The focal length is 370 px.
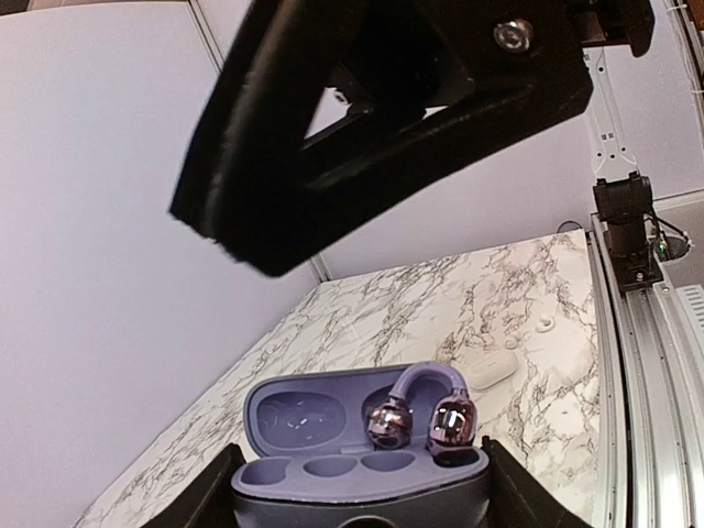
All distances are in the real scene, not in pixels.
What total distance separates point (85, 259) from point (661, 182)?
3.666 feet

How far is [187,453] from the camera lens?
1.693 feet

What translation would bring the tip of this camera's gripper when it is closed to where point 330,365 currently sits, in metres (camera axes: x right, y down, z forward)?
(-0.048, 0.105, 0.516)

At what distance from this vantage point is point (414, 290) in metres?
0.73

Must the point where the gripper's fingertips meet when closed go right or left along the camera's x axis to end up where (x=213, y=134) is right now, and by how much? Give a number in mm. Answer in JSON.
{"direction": "left", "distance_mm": 21}

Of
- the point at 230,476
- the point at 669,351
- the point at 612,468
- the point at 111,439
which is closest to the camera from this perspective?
the point at 230,476

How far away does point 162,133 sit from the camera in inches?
28.48

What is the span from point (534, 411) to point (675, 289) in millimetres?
261

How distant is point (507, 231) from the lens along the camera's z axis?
2.510 ft

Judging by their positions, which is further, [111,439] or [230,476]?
[111,439]

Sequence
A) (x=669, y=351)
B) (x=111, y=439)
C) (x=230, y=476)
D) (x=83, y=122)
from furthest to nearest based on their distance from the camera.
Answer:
1. (x=83, y=122)
2. (x=111, y=439)
3. (x=669, y=351)
4. (x=230, y=476)

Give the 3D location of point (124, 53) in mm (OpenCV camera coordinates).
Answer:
(-544, -507, 643)

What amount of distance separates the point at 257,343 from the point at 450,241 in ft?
1.66

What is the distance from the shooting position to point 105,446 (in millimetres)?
511

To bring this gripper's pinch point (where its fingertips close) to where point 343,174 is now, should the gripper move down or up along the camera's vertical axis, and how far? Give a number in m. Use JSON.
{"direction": "up", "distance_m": 0.068}

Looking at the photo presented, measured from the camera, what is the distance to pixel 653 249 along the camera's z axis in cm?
44.4

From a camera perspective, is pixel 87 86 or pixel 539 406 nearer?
pixel 539 406

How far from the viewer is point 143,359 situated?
61.9 centimetres

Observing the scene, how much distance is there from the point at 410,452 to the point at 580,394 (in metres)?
0.33

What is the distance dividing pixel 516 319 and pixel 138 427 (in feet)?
2.24

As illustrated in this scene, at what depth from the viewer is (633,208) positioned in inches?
15.98

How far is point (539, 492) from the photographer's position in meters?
0.07

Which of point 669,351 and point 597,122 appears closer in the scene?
point 669,351

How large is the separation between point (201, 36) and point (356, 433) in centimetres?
110.5

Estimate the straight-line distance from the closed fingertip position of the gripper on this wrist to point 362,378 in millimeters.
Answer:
25

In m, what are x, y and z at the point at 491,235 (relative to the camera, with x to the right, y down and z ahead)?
(0.293, -0.079, 0.786)

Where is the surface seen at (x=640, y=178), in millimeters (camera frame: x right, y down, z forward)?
(382, -126, 393)
